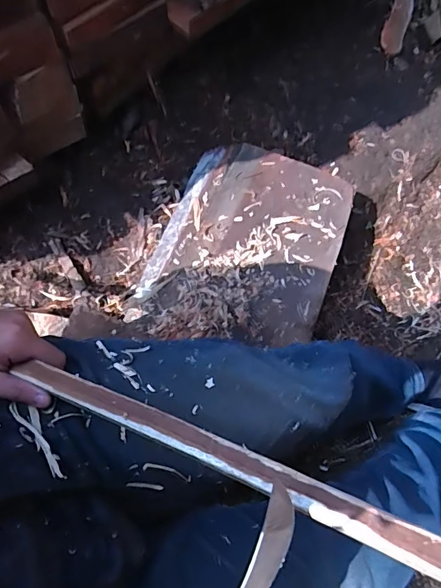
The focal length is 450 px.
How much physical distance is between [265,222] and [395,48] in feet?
2.180

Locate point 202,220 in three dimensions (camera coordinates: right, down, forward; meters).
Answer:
(-0.033, -0.135, 0.856)

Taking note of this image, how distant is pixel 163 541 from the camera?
39.9 cm

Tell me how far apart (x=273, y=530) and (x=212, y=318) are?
1.819 feet

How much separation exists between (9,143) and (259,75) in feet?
1.982

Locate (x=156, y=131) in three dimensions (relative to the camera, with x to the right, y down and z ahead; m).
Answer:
(-0.135, -0.342, 0.991)

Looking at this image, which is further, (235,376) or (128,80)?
(128,80)

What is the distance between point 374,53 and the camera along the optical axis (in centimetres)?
115.1

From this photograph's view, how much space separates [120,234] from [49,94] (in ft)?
0.921

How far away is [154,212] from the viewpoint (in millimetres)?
938

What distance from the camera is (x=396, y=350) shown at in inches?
38.27

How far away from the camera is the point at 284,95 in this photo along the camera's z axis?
1.062 m

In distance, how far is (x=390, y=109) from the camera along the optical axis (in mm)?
1100

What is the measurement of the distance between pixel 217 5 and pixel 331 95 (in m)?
0.379

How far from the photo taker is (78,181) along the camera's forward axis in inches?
36.88

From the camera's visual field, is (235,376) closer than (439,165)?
Yes

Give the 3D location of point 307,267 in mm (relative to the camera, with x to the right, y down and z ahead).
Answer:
(160, -47, 832)

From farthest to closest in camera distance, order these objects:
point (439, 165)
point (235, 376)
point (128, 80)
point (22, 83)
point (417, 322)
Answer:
point (439, 165) → point (417, 322) → point (128, 80) → point (22, 83) → point (235, 376)

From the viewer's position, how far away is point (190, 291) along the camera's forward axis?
2.620 feet

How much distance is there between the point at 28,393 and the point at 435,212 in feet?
3.394

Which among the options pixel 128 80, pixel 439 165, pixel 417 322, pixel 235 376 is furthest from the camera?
pixel 439 165

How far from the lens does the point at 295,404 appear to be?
48.0 cm

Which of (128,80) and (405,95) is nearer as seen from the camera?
(128,80)
